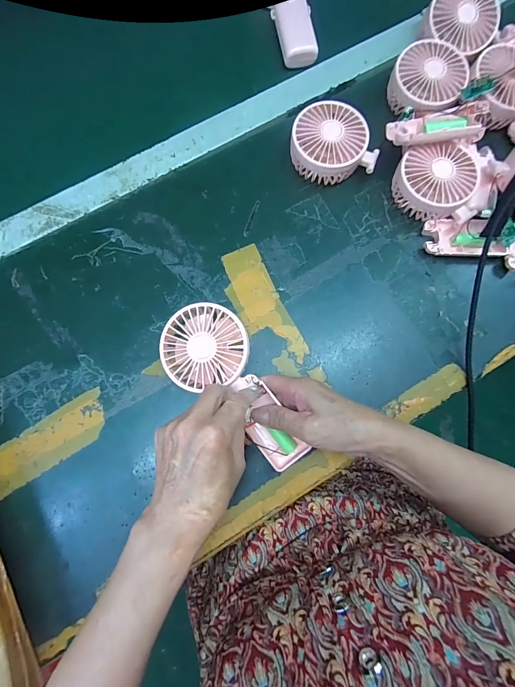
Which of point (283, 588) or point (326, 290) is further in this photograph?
point (326, 290)

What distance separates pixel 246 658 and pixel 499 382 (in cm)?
142.2

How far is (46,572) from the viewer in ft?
1.029

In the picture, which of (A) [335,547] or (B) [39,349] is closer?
(A) [335,547]

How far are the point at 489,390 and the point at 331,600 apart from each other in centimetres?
136.2

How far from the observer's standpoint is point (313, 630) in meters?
0.212

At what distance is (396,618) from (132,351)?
31.9cm

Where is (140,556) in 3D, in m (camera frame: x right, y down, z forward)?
(-0.083, 0.151, 0.226)

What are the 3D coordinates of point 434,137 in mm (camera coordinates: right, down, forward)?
(195, -226, 351)

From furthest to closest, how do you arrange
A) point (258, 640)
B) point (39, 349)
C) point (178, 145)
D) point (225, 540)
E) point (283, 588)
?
1. point (178, 145)
2. point (39, 349)
3. point (225, 540)
4. point (283, 588)
5. point (258, 640)

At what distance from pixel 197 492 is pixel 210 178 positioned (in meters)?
0.354

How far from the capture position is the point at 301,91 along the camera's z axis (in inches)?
16.53

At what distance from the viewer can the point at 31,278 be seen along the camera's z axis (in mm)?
370

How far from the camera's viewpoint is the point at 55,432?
13.26 inches

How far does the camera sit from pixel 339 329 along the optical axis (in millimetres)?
364

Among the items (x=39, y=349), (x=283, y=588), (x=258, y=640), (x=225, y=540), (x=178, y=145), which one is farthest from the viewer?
(x=178, y=145)

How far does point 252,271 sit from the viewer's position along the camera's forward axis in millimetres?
376

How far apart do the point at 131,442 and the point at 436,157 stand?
0.458 metres

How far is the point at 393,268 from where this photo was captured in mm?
379

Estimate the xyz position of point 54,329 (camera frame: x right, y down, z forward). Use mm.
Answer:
(-227, -15, 357)

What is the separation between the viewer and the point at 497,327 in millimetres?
367

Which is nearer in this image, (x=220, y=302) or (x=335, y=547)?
(x=335, y=547)

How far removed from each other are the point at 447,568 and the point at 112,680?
23.0 centimetres
